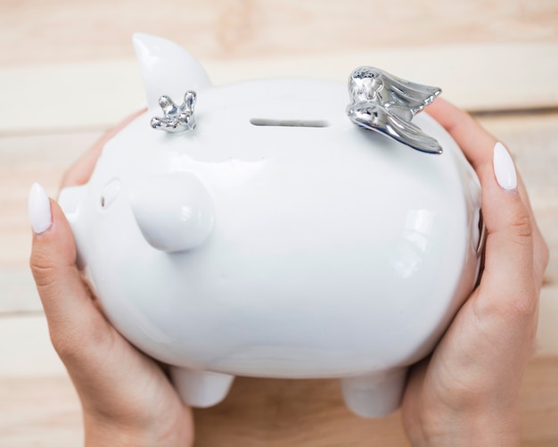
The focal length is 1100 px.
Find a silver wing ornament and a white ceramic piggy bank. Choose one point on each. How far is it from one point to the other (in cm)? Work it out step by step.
Silver wing ornament: at (390, 106), depth: about 42.3 cm
White ceramic piggy bank: at (277, 231), depth: about 40.9 cm
Gap in the image plane: about 6.4 cm
Depth gap = 42.3 - 40.9 = 1.4 cm
Total distance = sqrt(gap in the image plane^2 + depth gap^2) = sqrt(6.4^2 + 1.4^2) = 6.6 cm
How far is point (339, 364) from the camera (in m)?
0.438
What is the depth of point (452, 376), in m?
0.452
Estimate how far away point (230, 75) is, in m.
0.616
